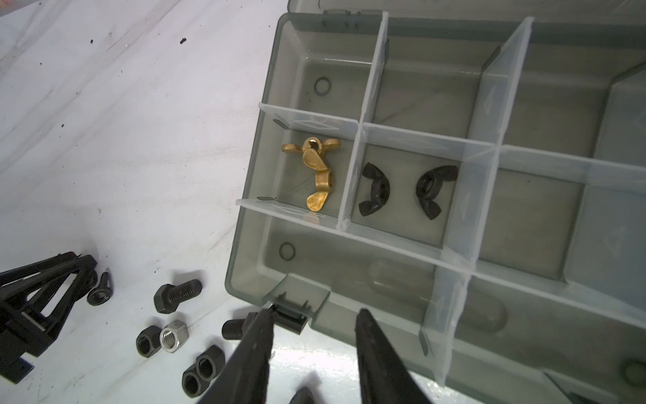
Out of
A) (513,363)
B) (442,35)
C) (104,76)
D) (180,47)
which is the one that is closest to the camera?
(442,35)

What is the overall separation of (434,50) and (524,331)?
0.635 ft

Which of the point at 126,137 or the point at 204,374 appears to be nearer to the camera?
the point at 204,374

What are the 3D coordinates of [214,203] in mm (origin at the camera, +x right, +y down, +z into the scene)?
(-110, 1, 230)

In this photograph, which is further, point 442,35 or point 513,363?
point 513,363

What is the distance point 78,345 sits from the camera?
27.6 centimetres

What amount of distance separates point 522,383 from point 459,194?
0.383 feet

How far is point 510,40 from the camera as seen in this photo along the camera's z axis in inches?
5.27

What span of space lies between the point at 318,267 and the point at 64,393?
14.42 inches

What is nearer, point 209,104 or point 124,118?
point 209,104

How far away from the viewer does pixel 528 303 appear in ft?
0.557

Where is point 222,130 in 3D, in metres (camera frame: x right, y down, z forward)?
(-0.101, -0.067, 0.227)

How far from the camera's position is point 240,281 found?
0.182 metres

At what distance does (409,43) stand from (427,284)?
0.165 m

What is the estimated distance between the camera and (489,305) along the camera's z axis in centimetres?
17.5

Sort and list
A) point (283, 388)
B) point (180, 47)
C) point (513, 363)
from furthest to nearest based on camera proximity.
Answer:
point (180, 47) → point (283, 388) → point (513, 363)

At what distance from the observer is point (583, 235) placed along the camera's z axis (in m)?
0.155

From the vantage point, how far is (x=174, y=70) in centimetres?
24.1

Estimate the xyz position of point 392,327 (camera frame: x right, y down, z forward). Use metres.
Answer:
(0.053, 0.089, 0.183)

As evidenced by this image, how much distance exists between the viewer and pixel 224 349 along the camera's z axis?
229mm

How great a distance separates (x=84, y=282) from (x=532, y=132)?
1.446ft

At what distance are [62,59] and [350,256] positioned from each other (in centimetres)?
43.4

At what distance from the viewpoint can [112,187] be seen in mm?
262
